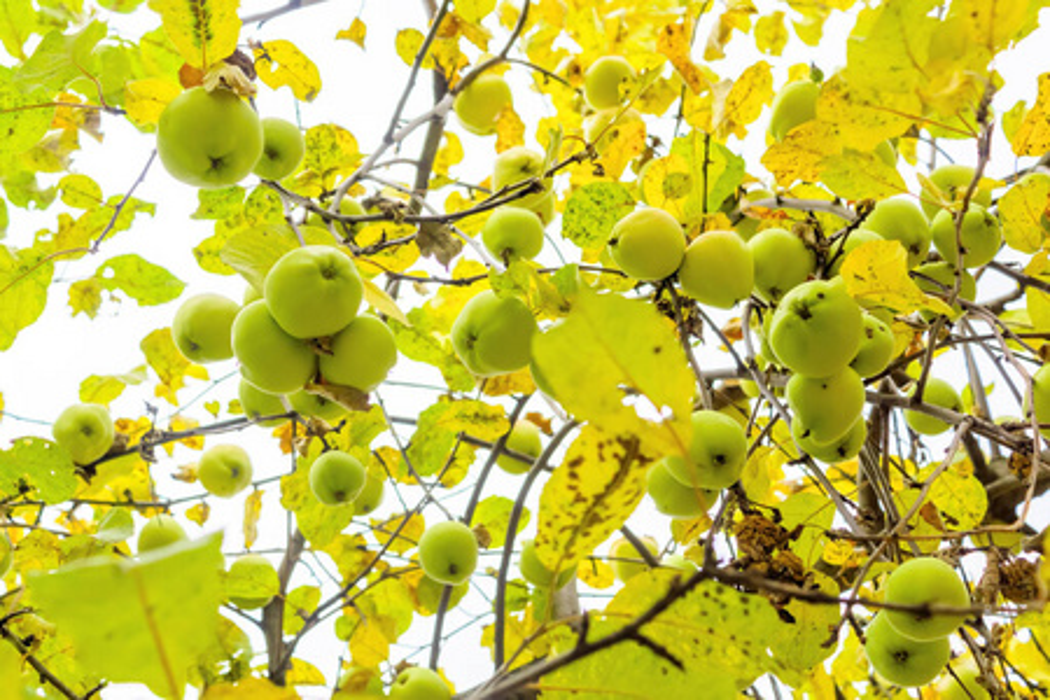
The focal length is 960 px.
### Looking at the picture, what's the actual width of the apple seen at <208, 138>?
2.5 inches or so.

### how far apart the yellow leaf seen at <885, 278> and the apple seen at <208, 138>
About 17.7 inches, straight-line.

### narrower than 2.3 inches, the yellow leaf seen at <885, 278>? Write 1 for yes and 0 for no.
1

### What depth would a depth sensor at the camera report for the apple seen at <208, 138>?
I'd estimate 25.2 inches.

